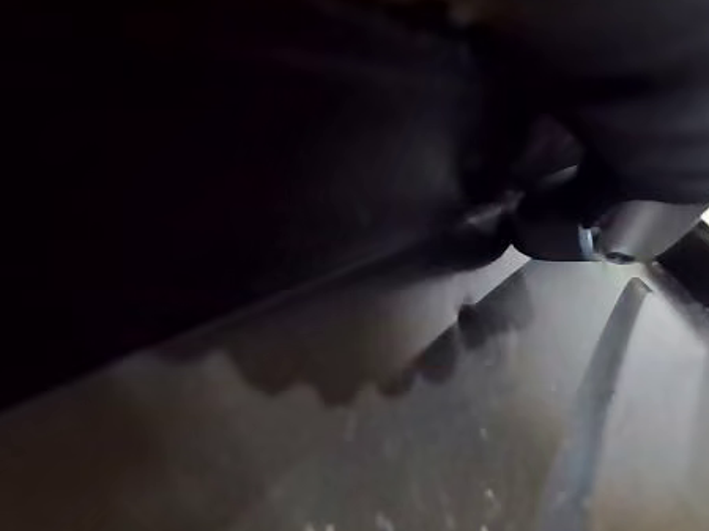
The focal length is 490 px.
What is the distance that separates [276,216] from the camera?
98 millimetres

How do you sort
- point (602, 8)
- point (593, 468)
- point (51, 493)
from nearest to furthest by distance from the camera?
point (51, 493), point (602, 8), point (593, 468)

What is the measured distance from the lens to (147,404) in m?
0.067

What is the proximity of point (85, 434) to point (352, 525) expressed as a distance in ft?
0.138

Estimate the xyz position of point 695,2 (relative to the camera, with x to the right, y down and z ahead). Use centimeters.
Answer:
(5.1, -3.9, 7.8)

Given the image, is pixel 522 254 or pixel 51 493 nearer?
pixel 51 493

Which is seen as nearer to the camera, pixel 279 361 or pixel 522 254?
pixel 279 361

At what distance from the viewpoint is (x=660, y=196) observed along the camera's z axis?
0.113 m

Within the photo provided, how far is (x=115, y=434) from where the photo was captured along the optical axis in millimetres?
62

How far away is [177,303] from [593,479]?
0.107 meters

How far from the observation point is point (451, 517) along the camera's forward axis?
90 mm

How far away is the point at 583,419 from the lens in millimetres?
129

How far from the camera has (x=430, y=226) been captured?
0.129m

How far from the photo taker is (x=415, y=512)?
0.280ft

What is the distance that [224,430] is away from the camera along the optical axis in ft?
0.234

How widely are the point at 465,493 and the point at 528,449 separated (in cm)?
2.5

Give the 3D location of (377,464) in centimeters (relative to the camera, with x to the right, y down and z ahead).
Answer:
(0.4, 3.5, 8.5)

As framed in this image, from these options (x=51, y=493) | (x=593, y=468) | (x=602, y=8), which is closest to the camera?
(x=51, y=493)

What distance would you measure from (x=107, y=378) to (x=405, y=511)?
0.054 metres

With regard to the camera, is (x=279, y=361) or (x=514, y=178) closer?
(x=279, y=361)

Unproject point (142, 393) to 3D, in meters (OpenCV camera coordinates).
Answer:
(-0.030, 0.018, 0.067)

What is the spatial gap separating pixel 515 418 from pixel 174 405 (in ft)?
0.259
